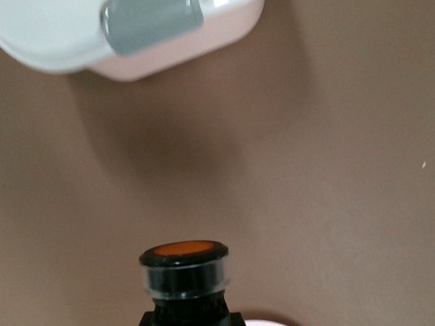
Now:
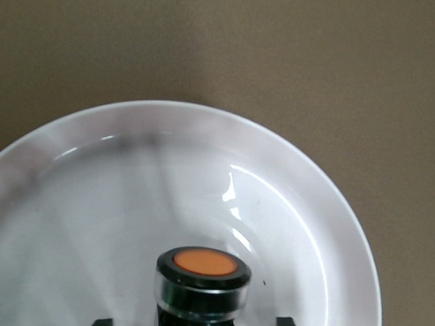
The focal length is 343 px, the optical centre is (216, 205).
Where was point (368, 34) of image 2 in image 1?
[323, 274]
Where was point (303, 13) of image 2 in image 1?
[294, 272]
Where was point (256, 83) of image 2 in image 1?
[281, 302]
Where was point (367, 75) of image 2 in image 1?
[326, 289]
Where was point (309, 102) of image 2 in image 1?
[303, 304]
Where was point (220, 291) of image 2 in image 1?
moved
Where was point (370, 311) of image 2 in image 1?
out of view
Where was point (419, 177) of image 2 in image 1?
[359, 325]
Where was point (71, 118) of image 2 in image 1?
out of view
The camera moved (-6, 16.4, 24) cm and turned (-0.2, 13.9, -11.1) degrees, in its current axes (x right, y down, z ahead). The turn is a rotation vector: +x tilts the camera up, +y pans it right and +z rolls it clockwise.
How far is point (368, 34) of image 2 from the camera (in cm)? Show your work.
In image 1: (323, 274)
Lens distortion: small
Without the rotation = (323, 274) rotated by (0.2, -13.9, 11.1) degrees = (223, 281)
Parallax in y = 281 - 34 = 247 px
Pixels from centre = 281 - 205 = 76 px
Depth = (focal length * move down - pixels from centre * move ahead) / parallax = (343 * 16.4 - 76 * 24) / 247 = (5625.2 - 1824) / 247 = 3801.2 / 247 = 15.4 cm
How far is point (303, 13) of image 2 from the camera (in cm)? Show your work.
In image 1: (294, 272)
Lens distortion: small
Without the rotation = (294, 272) rotated by (0.2, -13.9, 11.1) degrees = (196, 275)
Parallax in y = 275 - 13 = 262 px
Pixels from centre = 275 - 205 = 70 px
Depth = (focal length * move down - pixels from centre * move ahead) / parallax = (343 * 16.4 - 70 * 24) / 262 = (5625.2 - 1680) / 262 = 3945.2 / 262 = 15.1 cm
